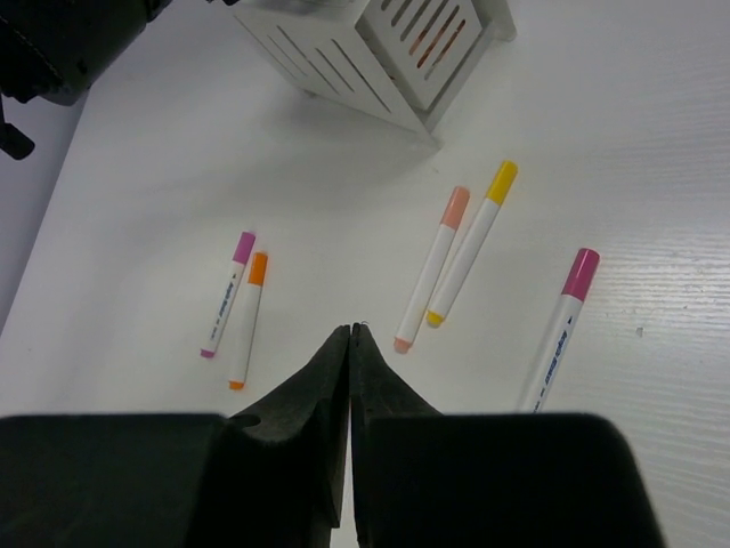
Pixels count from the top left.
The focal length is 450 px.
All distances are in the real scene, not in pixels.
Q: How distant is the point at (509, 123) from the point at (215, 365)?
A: Around 0.316 m
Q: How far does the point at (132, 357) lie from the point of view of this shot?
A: Around 0.474 m
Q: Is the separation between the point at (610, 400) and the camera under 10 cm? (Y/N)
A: N
